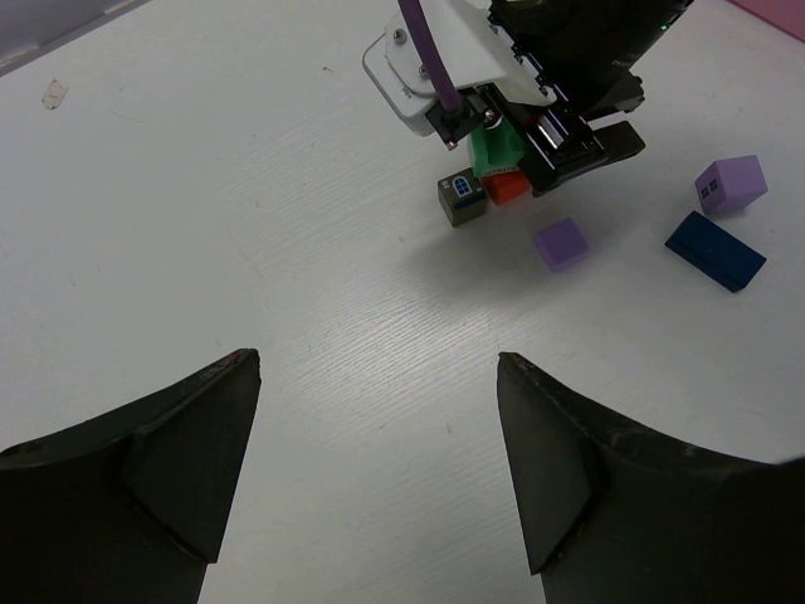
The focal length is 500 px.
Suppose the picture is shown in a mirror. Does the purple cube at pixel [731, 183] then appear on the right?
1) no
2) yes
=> 1
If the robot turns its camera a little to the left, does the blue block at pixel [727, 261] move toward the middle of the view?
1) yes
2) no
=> 2
